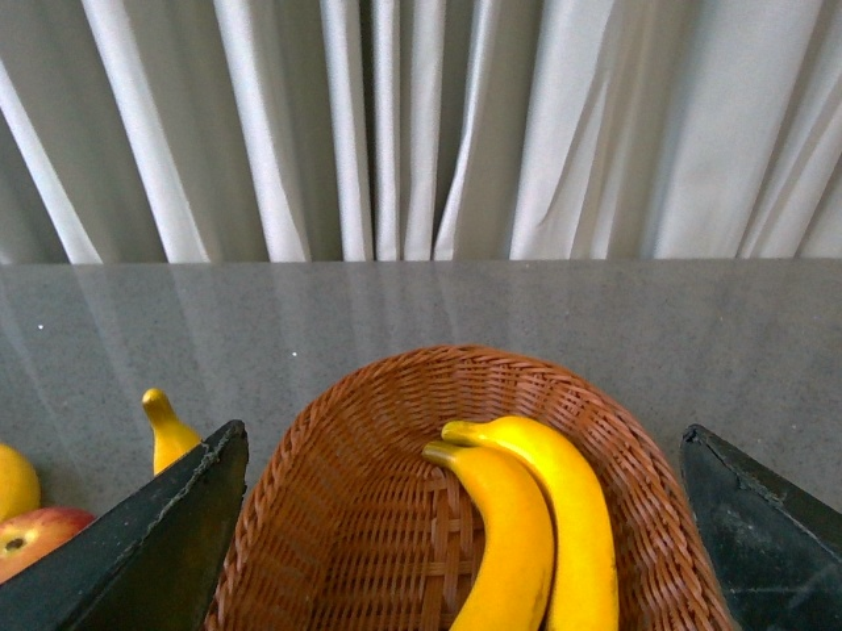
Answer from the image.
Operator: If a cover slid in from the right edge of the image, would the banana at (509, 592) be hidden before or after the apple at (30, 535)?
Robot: before
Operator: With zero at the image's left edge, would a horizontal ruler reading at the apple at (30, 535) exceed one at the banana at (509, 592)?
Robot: no
